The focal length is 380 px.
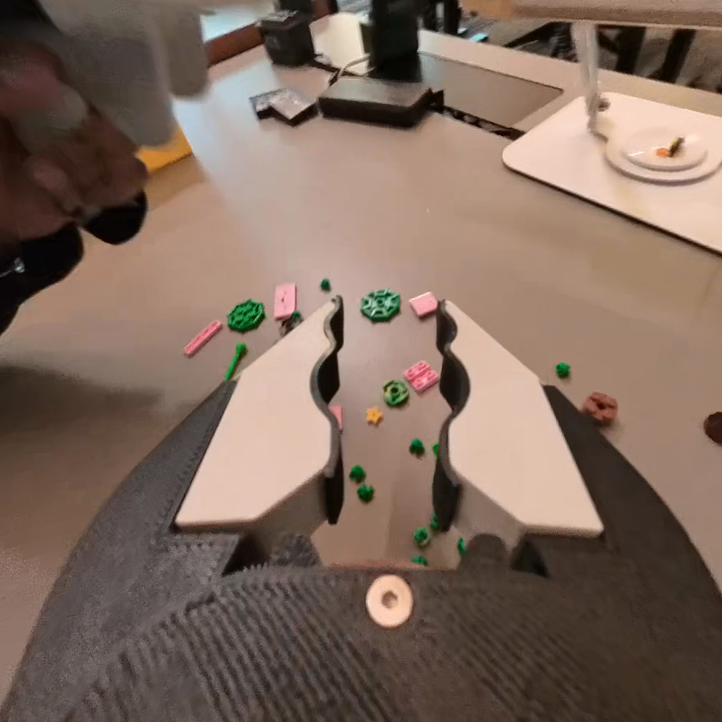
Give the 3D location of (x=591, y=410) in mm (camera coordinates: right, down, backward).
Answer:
(122, 26, -192)

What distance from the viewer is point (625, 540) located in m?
0.059

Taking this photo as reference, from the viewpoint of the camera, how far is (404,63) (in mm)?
499

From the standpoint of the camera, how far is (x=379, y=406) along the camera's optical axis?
232 mm

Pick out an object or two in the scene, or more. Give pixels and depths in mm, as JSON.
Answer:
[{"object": "tiny yellow star", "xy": [373, 415], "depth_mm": 227}, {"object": "pink studded plate", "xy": [420, 375], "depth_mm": 233}, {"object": "grey tabletop", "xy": [429, 217], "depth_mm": 316}]

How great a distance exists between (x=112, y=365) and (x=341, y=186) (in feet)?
0.812

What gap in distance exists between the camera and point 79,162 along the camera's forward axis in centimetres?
17.4

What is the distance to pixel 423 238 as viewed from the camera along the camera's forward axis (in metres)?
0.304

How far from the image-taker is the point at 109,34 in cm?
12.1

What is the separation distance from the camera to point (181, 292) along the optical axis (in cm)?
32.7

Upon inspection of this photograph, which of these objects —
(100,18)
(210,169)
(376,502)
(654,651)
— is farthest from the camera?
(210,169)

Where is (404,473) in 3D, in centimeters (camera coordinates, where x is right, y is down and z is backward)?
(2.5, 6.0, -20.8)

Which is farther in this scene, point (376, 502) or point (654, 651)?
point (376, 502)

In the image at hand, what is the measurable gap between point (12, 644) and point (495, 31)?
9.735 ft

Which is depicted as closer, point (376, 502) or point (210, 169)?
point (376, 502)

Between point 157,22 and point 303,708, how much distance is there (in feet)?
0.543

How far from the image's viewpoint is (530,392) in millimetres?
87

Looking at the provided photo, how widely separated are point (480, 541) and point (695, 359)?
0.750ft
